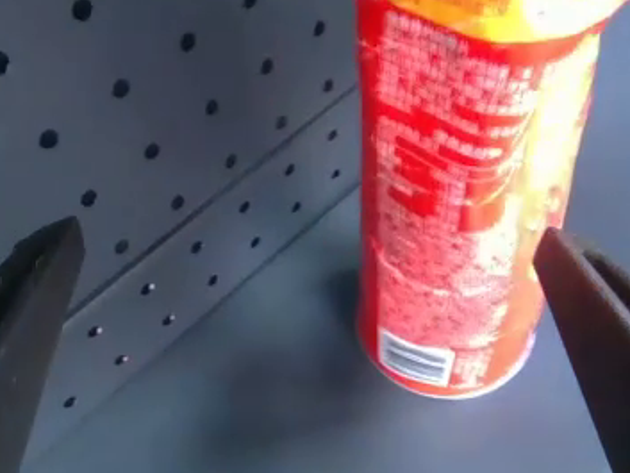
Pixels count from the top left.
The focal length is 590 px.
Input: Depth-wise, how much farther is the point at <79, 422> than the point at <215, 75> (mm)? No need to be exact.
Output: 30
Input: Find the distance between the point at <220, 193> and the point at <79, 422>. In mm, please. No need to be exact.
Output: 103
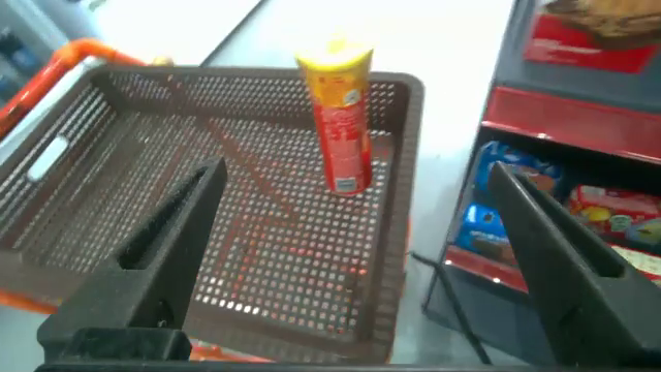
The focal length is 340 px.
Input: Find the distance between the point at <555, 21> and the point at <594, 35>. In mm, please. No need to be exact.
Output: 34
